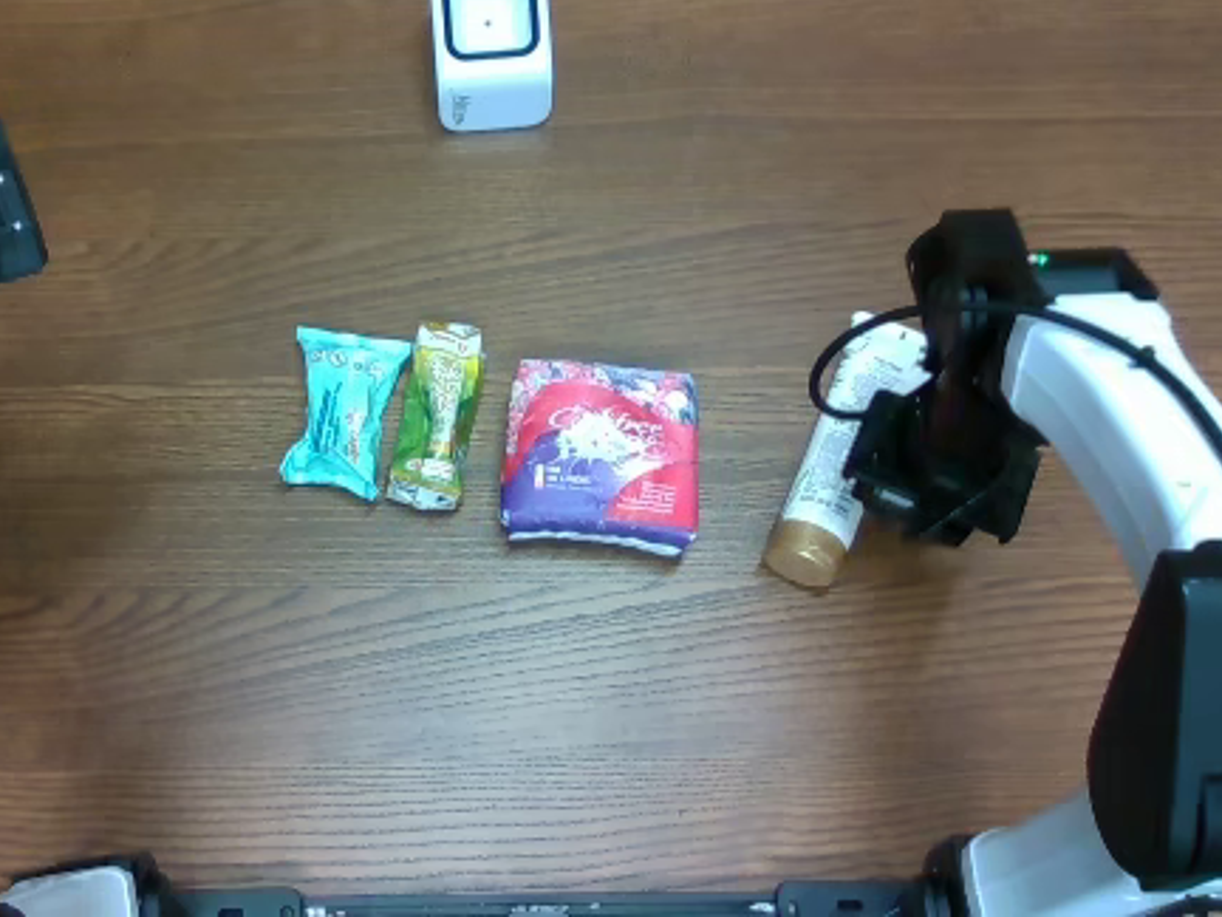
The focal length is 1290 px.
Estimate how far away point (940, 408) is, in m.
0.702
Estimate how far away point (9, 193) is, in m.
0.556
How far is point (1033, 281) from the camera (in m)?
0.599
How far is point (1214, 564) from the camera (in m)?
0.442
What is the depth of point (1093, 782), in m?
0.502
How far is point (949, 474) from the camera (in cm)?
72.7
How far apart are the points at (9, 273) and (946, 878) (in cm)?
57.6
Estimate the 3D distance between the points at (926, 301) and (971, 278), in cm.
8.9
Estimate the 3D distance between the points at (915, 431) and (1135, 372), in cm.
20.2
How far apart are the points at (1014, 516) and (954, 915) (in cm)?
22.4
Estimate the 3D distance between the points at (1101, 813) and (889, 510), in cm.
29.3
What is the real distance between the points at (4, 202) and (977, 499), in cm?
56.0
